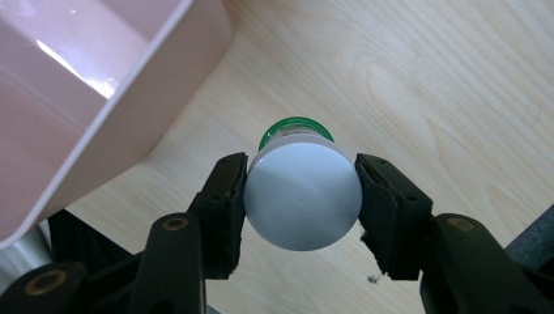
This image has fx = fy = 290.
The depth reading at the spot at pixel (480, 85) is 23.0 cm.
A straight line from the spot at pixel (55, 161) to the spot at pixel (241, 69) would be 17.0 cm long.
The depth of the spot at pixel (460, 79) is 22.8 cm.
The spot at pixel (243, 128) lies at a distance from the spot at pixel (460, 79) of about 18.0 cm.
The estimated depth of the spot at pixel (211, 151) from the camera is 23.6 cm.
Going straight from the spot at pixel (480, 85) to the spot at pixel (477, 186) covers 8.6 cm.
